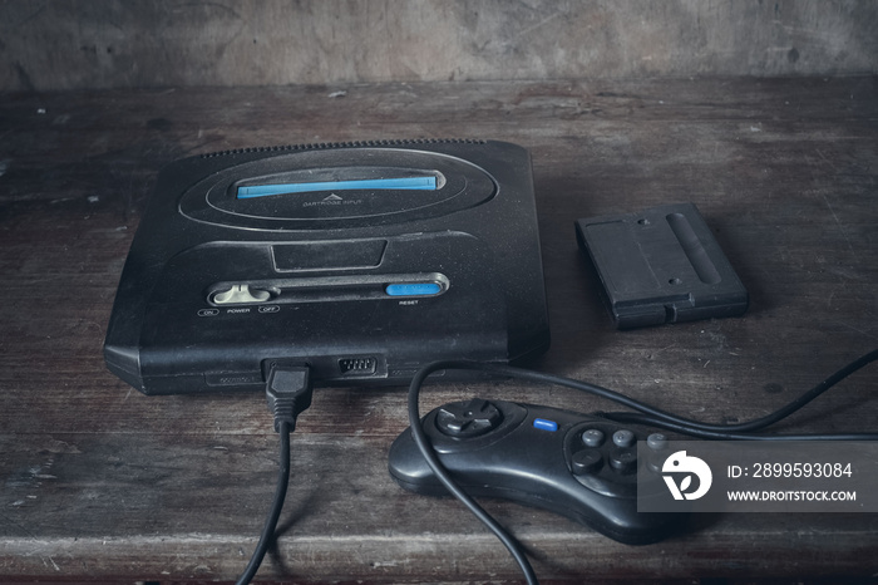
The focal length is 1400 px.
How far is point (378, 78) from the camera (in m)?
1.125
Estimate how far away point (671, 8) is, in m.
1.080
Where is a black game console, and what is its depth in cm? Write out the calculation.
Location: (330, 265)
Endpoints: (116, 299), (537, 235)
Size in the image = √((537 - 116)² + (299 - 235)²) = 426 px
Actual size ≈ 23.0 cm
Distance = focal length × actual size / size in the image = 1400 × 23.0 / 426 = 75.6 cm
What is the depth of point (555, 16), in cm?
109.1
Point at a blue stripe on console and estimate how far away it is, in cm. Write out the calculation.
Location: (340, 187)
Endpoints: (237, 192), (435, 182)
Size in the image = √((435 - 237)² + (192 - 182)²) = 198 px
Actual size ≈ 11.9 cm
Distance = focal length × actual size / size in the image = 1400 × 11.9 / 198 = 84.1 cm
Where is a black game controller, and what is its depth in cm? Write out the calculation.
Location: (539, 463)
Endpoints: (399, 436), (682, 514)
Size in the image = √((682 - 399)² + (514 - 436)²) = 294 px
Actual size ≈ 13.5 cm
Distance = focal length × actual size / size in the image = 1400 × 13.5 / 294 = 64.3 cm
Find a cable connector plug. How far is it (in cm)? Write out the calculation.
Location: (289, 393)
Endpoints: (279, 431), (292, 367)
Size in the image = √((292 - 279)² + (431 - 367)²) = 65 px
Actual size ≈ 3.3 cm
Distance = focal length × actual size / size in the image = 1400 × 3.3 / 65 = 71.1 cm
